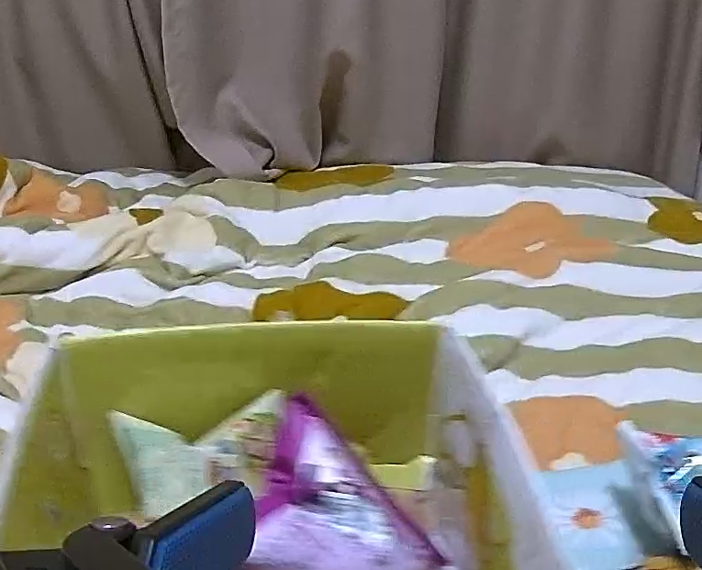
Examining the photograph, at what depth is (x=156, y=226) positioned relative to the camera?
1086mm

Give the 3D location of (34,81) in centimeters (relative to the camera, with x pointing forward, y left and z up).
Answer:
(131.7, 69.4, 43.8)

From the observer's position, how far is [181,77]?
1.231 metres

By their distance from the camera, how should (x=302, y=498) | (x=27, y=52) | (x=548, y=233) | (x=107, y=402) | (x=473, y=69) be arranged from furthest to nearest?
(x=473, y=69)
(x=27, y=52)
(x=548, y=233)
(x=107, y=402)
(x=302, y=498)

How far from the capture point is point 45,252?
100.9 cm

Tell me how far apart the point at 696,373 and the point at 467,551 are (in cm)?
60.9

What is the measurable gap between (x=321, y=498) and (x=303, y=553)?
33mm

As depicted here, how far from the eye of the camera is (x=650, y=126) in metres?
1.498

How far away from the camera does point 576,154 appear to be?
1509 millimetres

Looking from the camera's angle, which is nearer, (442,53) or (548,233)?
(548,233)

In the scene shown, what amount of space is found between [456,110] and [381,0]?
12.98 inches

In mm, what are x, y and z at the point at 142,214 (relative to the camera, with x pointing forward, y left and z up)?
(1112, 353, 120)

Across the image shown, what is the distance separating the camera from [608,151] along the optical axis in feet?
4.981

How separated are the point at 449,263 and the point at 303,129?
0.501 metres

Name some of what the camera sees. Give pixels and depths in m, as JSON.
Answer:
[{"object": "green box", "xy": [206, 363], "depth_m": 0.396}, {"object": "light blue picture sheet", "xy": [601, 501], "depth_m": 0.430}, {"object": "purple snack packet", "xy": [334, 545], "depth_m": 0.293}, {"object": "striped flower duvet", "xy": [390, 242], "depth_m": 1.115}]

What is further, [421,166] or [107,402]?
[421,166]

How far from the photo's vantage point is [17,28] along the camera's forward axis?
1.248 m

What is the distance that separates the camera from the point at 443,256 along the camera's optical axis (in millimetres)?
1083
